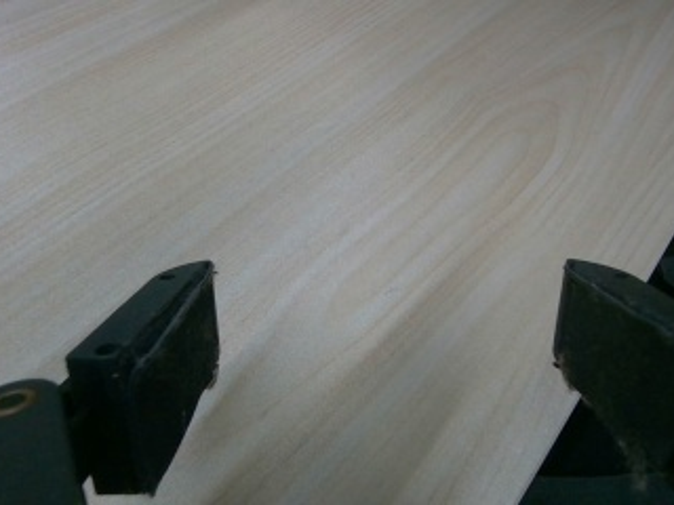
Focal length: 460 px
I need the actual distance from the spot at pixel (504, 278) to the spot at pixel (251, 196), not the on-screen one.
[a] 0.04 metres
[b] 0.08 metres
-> b
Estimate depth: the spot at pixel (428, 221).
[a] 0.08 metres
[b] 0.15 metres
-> b
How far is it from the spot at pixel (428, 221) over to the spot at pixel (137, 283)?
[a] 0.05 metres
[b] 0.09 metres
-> b
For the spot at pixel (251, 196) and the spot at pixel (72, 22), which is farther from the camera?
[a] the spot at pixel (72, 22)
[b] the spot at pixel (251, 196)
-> a
